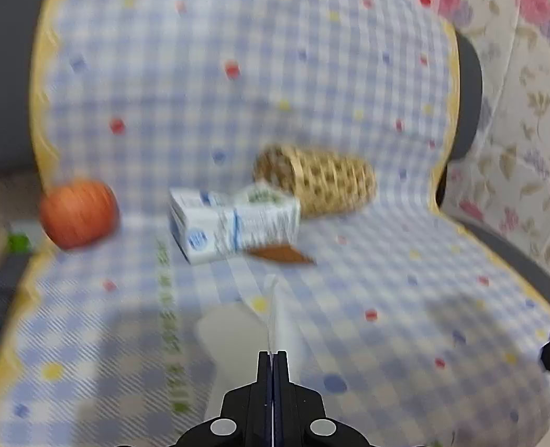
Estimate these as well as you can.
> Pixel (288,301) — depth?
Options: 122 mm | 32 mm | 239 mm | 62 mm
239 mm
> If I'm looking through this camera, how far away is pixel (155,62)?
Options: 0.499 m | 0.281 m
0.281 m
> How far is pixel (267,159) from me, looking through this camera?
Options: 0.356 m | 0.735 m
0.356 m
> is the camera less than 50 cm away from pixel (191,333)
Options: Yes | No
Yes
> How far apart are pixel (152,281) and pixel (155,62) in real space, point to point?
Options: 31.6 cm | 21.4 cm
21.4 cm
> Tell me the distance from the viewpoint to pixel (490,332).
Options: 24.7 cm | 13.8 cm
24.7 cm
